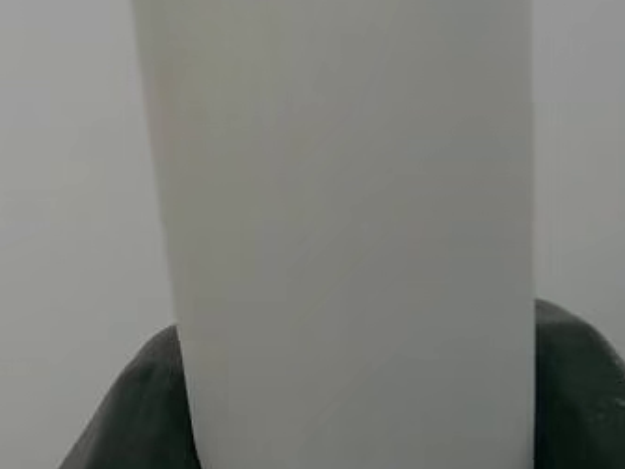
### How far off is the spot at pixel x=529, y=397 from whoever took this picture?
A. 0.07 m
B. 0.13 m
A

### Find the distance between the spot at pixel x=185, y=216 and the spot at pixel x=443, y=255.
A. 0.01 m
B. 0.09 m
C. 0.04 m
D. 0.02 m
D

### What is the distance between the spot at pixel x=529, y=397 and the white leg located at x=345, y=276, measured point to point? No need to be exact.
0.02 m.

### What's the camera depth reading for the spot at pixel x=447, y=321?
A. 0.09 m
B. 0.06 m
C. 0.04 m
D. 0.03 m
B

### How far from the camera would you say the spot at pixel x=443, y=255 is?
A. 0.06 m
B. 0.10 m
A

